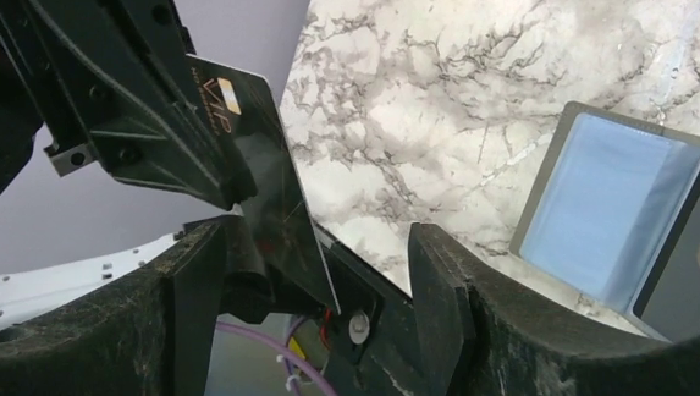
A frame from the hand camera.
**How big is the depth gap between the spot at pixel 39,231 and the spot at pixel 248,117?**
Around 20.5 inches, I think.

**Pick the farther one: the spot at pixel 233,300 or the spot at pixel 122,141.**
The spot at pixel 233,300, by depth.

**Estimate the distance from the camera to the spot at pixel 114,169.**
It's 9.0 inches away.

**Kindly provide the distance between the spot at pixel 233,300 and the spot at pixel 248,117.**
It comes to 13.5 inches.

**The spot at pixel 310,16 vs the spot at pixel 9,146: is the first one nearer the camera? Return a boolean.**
False

